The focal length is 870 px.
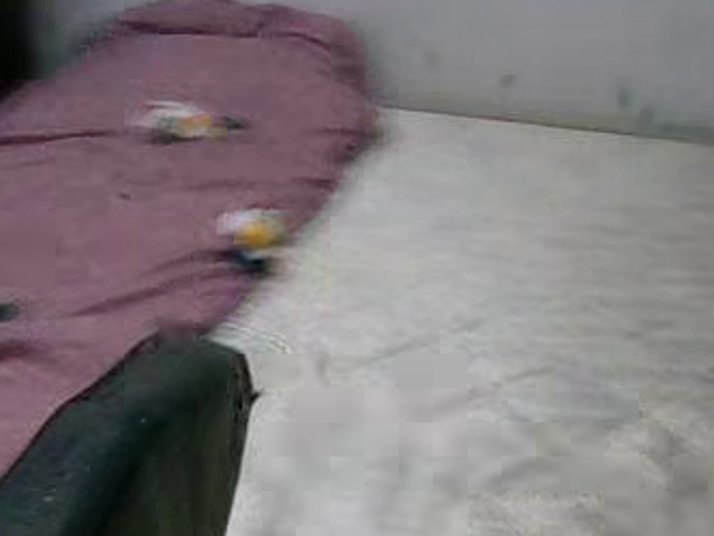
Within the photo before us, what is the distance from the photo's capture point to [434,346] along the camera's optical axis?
801 mm

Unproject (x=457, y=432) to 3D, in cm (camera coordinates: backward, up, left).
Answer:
(-69.6, -13.2, -8.1)

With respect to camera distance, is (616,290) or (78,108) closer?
(616,290)

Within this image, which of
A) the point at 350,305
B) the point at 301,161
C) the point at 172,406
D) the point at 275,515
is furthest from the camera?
the point at 301,161

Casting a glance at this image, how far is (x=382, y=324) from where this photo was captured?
835mm

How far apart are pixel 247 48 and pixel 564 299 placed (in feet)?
2.151

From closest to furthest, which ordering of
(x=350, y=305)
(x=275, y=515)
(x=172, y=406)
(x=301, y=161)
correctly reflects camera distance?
1. (x=172, y=406)
2. (x=275, y=515)
3. (x=350, y=305)
4. (x=301, y=161)

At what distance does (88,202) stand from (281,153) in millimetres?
241

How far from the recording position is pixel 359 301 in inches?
34.28

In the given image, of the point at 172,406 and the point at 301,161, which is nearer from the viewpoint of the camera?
the point at 172,406

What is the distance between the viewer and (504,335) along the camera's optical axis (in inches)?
32.23

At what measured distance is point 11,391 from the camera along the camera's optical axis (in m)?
0.708

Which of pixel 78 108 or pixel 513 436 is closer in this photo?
pixel 513 436

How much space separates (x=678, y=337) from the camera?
0.815 meters

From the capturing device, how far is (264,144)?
3.728ft

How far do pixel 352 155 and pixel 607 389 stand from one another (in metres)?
0.549

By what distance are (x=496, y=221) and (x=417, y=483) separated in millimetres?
455

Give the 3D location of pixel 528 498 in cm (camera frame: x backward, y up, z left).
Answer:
(-62.8, -17.0, -12.6)

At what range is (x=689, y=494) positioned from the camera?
62.7 cm

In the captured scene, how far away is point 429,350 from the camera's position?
79.4 cm

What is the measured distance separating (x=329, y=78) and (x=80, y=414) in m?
1.205

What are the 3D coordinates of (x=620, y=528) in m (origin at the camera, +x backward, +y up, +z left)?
(-0.600, -0.187, -0.188)

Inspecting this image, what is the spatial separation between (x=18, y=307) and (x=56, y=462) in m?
0.799
